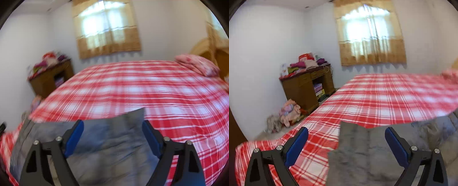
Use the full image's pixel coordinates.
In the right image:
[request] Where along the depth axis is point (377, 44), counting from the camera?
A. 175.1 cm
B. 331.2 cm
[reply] A
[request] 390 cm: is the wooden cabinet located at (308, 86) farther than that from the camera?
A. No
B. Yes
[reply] A
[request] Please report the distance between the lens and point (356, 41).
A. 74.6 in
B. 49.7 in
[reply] A
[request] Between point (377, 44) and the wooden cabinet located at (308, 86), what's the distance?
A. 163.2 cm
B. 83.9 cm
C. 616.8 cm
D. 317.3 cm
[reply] A
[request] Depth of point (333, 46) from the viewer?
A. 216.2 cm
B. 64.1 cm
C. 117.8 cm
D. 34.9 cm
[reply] A
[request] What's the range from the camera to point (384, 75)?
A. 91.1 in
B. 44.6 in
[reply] B
